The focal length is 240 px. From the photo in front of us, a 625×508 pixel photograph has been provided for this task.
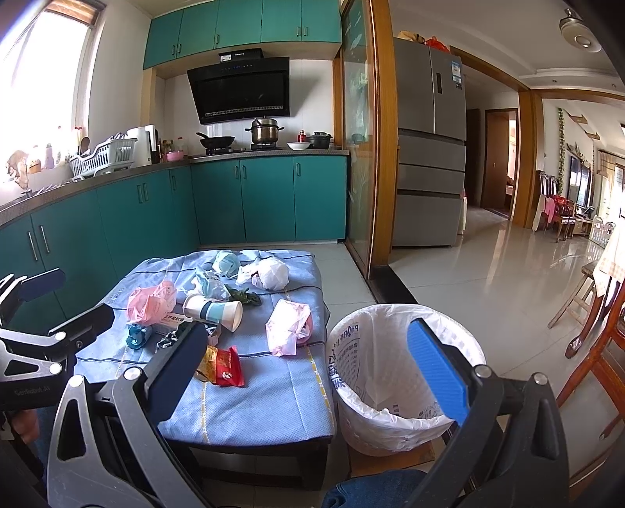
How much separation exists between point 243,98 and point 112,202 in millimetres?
1577

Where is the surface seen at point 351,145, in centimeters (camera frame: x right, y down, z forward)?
(32.7, -84.7, 173.5)

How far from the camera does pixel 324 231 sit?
2.025 m

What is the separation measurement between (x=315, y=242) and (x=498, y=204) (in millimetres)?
4281

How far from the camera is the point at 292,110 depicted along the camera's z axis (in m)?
2.050

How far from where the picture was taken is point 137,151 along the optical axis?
104.2 cm

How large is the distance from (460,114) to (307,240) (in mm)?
1777

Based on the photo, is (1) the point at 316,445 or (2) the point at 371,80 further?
(2) the point at 371,80

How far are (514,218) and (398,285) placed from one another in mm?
3408

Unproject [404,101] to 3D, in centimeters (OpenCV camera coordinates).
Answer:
(72.3, -116.2, 146.1)

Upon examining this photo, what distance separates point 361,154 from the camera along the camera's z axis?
4.985 feet

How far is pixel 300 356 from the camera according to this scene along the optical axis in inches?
13.20

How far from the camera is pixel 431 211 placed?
182.4 centimetres

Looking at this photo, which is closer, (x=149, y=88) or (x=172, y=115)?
(x=149, y=88)

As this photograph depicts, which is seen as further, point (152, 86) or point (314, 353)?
point (152, 86)

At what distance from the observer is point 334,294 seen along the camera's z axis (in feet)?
4.521

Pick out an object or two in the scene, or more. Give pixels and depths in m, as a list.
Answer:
- white-lined bin [402,375]: 0.481 m
- blue cloth [254,406]: 0.252 m

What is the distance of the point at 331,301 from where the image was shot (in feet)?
4.320
